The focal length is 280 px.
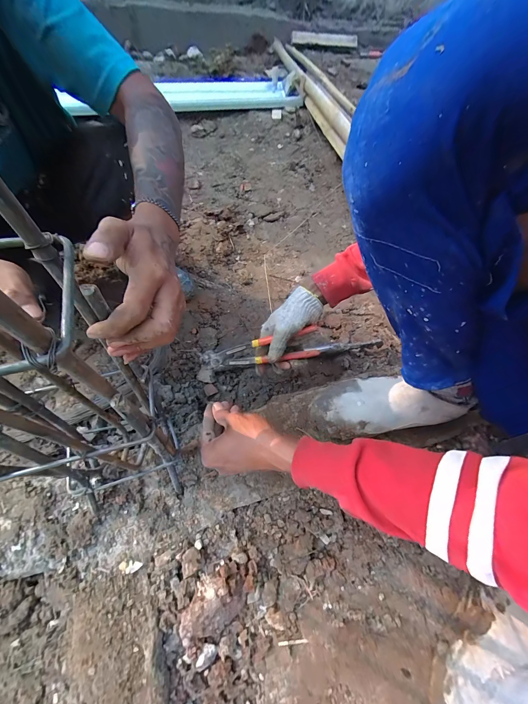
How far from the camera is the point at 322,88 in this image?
125.6 cm

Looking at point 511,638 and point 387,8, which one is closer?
point 511,638

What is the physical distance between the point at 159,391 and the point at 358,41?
2.29m

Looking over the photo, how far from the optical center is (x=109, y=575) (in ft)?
1.23

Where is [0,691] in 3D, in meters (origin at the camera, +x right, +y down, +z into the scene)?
(-0.318, 0.409, 0.335)

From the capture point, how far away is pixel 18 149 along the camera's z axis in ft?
1.40

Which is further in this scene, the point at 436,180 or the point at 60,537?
the point at 60,537

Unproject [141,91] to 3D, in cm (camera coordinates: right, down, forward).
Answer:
(-14.2, -30.2, 32.2)

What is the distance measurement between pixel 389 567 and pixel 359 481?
0.27m

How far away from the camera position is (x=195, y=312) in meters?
0.75

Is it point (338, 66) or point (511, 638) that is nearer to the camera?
point (511, 638)

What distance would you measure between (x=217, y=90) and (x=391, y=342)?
1340 mm

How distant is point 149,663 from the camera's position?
340mm

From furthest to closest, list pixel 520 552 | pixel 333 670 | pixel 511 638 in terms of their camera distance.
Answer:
pixel 333 670 > pixel 511 638 > pixel 520 552

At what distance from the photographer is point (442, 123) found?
0.434 feet

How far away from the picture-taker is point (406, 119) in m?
0.14

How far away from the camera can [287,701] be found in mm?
354

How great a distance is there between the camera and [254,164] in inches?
44.31

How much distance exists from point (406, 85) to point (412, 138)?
0.078ft

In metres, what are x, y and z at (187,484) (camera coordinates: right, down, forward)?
(-0.120, 0.207, 0.437)

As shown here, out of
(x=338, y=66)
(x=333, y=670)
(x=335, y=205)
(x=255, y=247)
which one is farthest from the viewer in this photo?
(x=338, y=66)

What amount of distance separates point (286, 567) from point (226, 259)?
2.535ft

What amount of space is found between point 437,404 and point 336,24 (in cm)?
224.5
